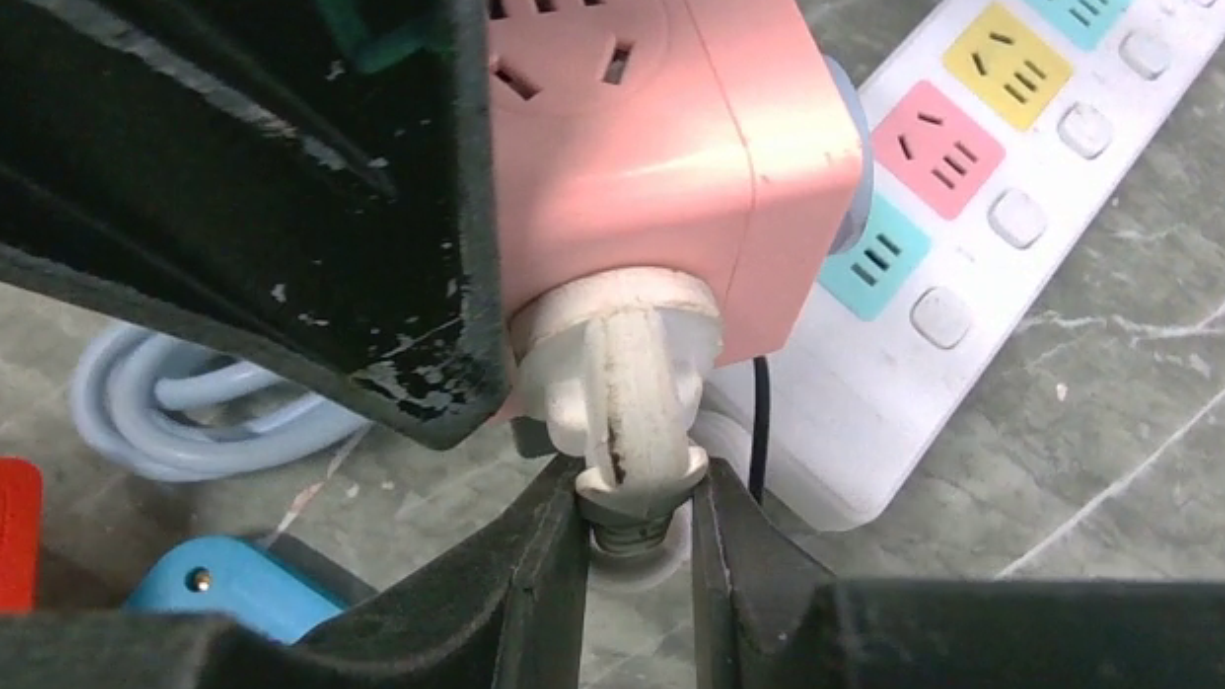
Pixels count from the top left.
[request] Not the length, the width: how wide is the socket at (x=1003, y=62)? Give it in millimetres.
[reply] Approximately 34 millimetres.
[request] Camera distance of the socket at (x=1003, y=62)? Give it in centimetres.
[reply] Approximately 26.7 centimetres.
